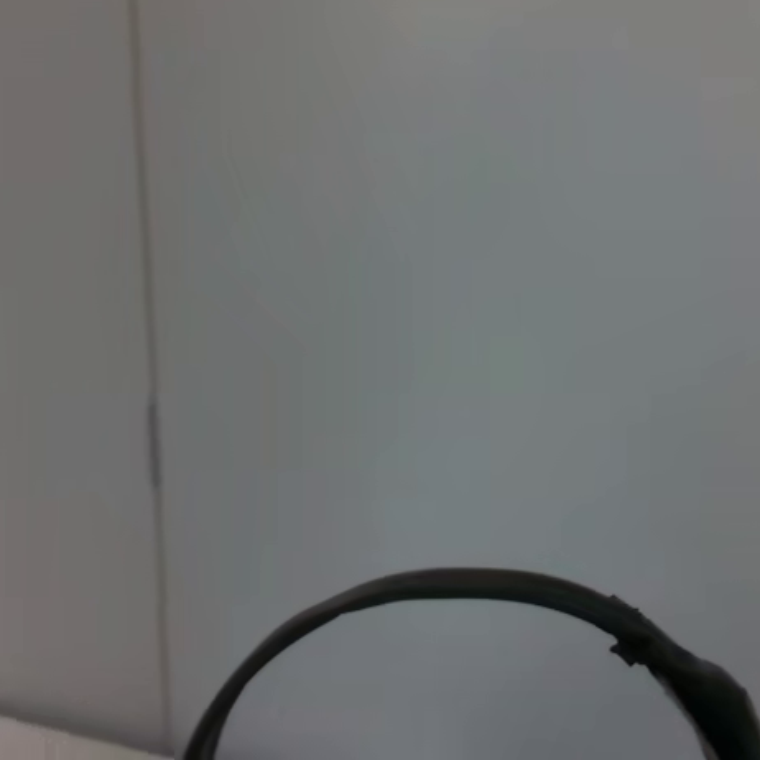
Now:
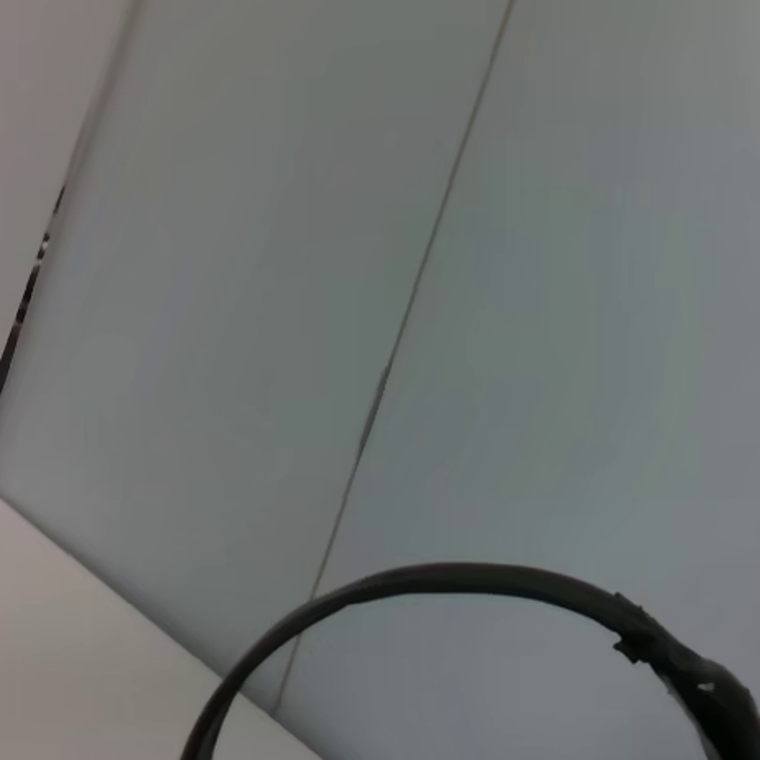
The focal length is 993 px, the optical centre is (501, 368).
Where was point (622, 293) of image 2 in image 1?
[324, 256]
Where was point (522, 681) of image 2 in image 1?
[360, 634]
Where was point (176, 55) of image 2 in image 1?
out of view
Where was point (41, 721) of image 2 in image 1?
out of view
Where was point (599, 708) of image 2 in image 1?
[433, 625]
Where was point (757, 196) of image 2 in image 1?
[407, 130]
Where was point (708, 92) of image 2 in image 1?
[333, 51]
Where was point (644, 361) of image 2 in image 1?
[364, 309]
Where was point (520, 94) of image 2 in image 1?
[164, 103]
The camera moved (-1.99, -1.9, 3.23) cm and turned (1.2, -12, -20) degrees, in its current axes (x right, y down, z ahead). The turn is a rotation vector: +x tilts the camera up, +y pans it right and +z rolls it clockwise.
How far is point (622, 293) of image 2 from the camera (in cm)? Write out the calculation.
Same point in image 1: (324, 256)
Lens distortion: small
Without the rotation = (324, 256) rotated by (-1.2, 12, 20) degrees = (574, 261)
Parallax in x = 574 − 622 = -48 px
Pixels from centre = 574 − 501 = 73 px
Depth = (focal length × move right − pixels from centre × move ahead) / parallax = (993 × (-1.99) − 73 × 3.23) / (-48) = (-1976.07 − 235.79) / (-48) = -2211.86 / (-48) = 46.1 cm
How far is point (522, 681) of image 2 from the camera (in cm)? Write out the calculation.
Same point in image 1: (360, 634)
Lens distortion: small
Without the rotation = (360, 634) rotated by (-1.2, 12, 20) degrees = (480, 623)
Parallax in y = 623 − 681 = -58 px
Pixels from centre = 623 − 368 = 255 px
Depth = (focal length × move down − pixels from centre × move ahead) / parallax = (993 × (-1.9) − 255 × 3.23) / (-58) = (-1886.7 − 823.65) / (-58) = -2710.35 / (-58) = 46.7 cm
